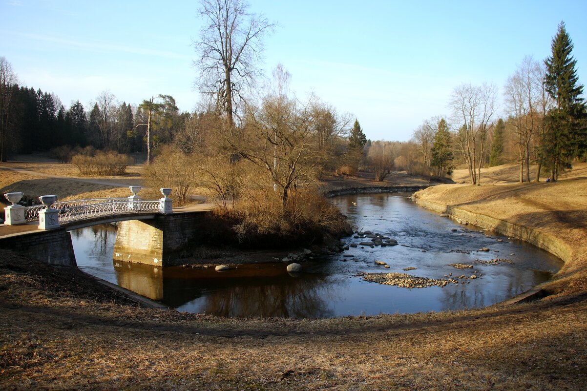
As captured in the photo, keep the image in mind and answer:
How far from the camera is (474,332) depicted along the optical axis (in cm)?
794

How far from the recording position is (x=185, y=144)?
114 ft

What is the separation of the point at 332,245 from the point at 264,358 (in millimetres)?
16315

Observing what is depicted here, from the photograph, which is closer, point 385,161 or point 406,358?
point 406,358

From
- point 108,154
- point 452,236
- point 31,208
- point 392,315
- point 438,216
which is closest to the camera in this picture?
point 392,315

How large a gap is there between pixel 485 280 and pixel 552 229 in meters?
9.89

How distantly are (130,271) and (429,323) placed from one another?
49.1 ft

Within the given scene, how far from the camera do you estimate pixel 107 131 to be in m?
76.1

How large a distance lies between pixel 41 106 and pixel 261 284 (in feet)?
238

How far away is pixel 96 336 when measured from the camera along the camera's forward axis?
22.0ft

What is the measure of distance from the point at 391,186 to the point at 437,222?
113 feet

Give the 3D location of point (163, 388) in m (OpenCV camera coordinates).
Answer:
(-1.74, 2.58, 4.99)

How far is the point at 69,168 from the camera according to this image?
47.7 meters

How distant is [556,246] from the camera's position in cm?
2038

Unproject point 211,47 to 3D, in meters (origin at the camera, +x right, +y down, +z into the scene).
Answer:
(-6.38, -11.47, 28.91)

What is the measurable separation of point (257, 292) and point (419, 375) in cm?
1022

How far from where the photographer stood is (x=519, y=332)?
7.67 m

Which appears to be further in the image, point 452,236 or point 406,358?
point 452,236

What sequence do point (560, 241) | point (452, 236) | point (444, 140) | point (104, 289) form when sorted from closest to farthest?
point (104, 289) → point (560, 241) → point (452, 236) → point (444, 140)

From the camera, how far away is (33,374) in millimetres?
4996

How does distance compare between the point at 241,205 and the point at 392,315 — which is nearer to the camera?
the point at 392,315

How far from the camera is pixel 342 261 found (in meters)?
19.6

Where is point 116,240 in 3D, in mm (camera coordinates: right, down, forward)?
(-9782, 2517, 20672)
